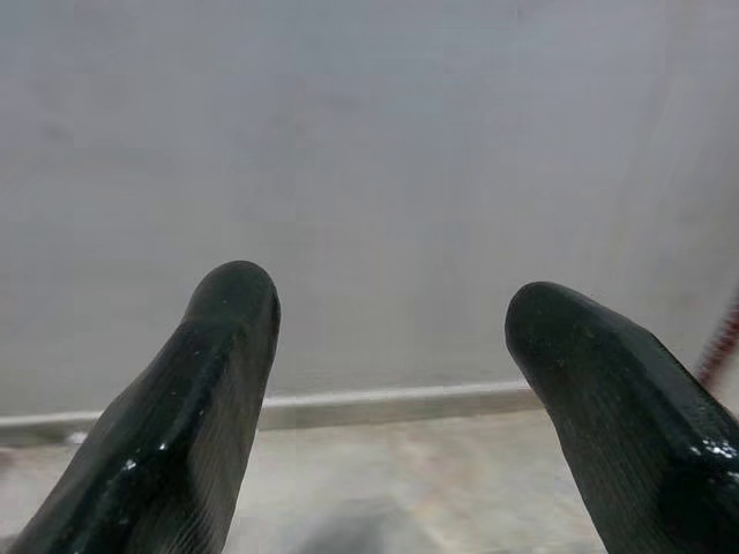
Give me the range from the camera to the point at 111,234. [cm]
Answer: About 79.0 cm.
Which has the larger distance to the camera, the point at 573,341 or the point at 560,215?
Answer: The point at 560,215.
please estimate depth for the point at 372,311
[cm]
Answer: About 86.9 cm.
how about the point at 535,136, is it farther than 60 cm from the camera
True or false?
Answer: True.
How far into the scene is the point at 243,204, counting from the camera, in cm?
Answer: About 78.6 cm.
Say the depth of the point at 651,177. [cm]
Answer: About 78.5 cm.
